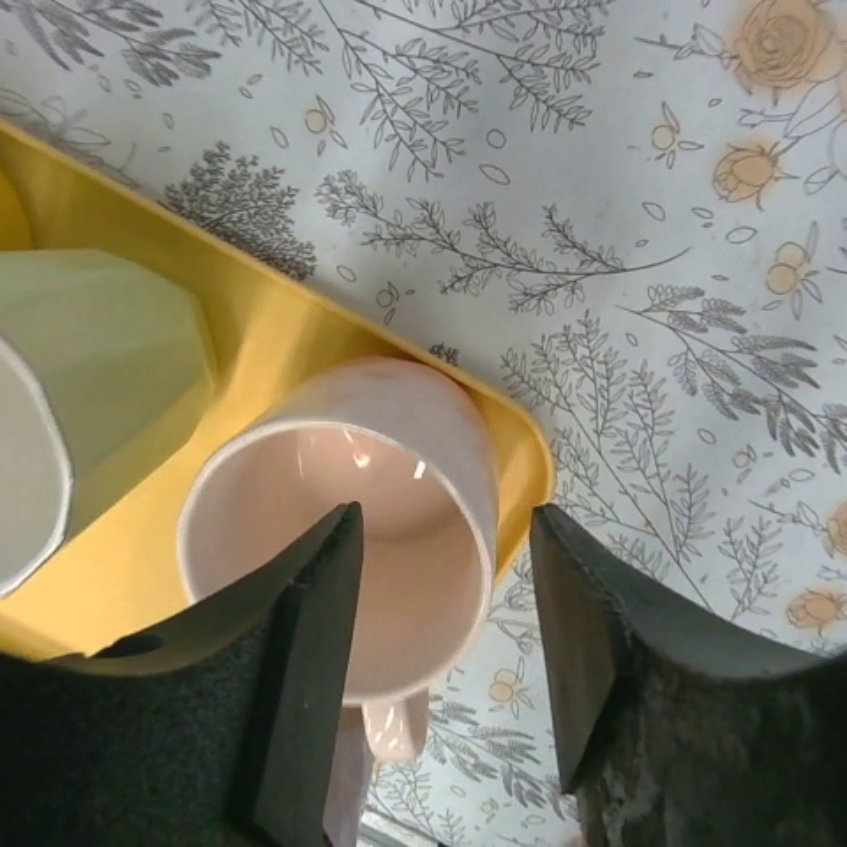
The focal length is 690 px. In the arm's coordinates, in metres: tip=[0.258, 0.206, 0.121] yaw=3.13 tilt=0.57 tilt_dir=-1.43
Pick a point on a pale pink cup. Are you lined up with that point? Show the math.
Pale pink cup: pixel (382, 433)
Going straight down, the gripper lands at: (463, 450)
Offset right in the image ≈ -0.020 m
Offset up in the image ≈ 0.009 m
Image right, in the arm's axes = (cos(yaw), sin(yaw)) = (cos(3.13), sin(3.13)) = (-1.000, 0.012)
Image up, in the arm's axes = (-sin(yaw), cos(yaw)) = (-0.012, -1.000)
Move = offset right × image right + offset up × image up = -0.020 × (-1.000, 0.012) + 0.009 × (-0.012, -1.000) = (0.020, -0.009) m
Goal = tip + move = (0.258, 0.206) + (0.020, -0.009) = (0.278, 0.197) m
Length of the move = √(0.020² + (-0.009)²) = 0.022 m
Lined up (within 0.02 m)? 0.022 ≥ 0.02, so no
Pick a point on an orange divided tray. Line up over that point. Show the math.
Orange divided tray: pixel (108, 586)
Going straight down, the gripper lands at: (463, 450)
Offset right in the image ≈ -0.163 m
Offset up in the image ≈ -0.093 m
Image right, in the arm's axes = (cos(yaw), sin(yaw)) = (cos(3.13), sin(3.13)) = (-1.000, 0.012)
Image up, in the arm's axes = (-sin(yaw), cos(yaw)) = (-0.012, -1.000)
Move = offset right × image right + offset up × image up = -0.163 × (-1.000, 0.012) + (-0.093) × (-0.012, -1.000) = (0.164, 0.091) m
Goal = tip + move = (0.258, 0.206) + (0.164, 0.091) = (0.422, 0.297) m
Length of the move = √(0.164² + 0.091²) = 0.188 m
Lined up before the move (within 0.02 m)? 0.188 ≥ 0.02, so no
